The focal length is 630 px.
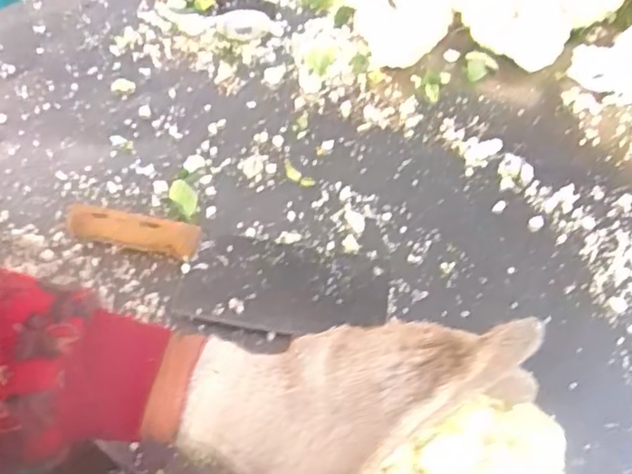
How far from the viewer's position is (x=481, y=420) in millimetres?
348

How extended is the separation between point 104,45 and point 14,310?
0.530 m

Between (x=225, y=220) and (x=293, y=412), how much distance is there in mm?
325

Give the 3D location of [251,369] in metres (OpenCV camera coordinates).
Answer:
(-0.034, 0.071, 0.338)

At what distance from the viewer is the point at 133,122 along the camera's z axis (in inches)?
27.19

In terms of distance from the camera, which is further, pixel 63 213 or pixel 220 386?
pixel 63 213

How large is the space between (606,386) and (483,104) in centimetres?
35.4

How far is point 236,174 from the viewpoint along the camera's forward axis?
65.3cm

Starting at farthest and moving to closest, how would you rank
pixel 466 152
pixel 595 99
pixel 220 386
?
pixel 595 99
pixel 466 152
pixel 220 386

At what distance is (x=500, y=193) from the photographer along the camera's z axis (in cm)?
65.5

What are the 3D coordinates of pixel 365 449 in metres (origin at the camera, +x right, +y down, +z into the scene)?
(0.024, 0.104, 0.310)

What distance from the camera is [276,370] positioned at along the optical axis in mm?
335

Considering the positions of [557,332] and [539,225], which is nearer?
[557,332]

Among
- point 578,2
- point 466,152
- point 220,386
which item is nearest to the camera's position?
point 220,386

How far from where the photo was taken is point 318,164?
2.189ft

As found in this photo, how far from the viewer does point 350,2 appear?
828 millimetres

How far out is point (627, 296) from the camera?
0.581 meters

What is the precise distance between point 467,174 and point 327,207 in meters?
0.158

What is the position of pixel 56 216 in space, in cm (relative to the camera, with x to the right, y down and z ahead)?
(-24.4, -1.9, 59.7)

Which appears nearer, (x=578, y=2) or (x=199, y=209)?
(x=199, y=209)

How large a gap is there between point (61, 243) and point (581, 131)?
568 millimetres

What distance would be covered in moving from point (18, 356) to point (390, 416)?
18.2 cm

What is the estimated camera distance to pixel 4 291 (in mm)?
321
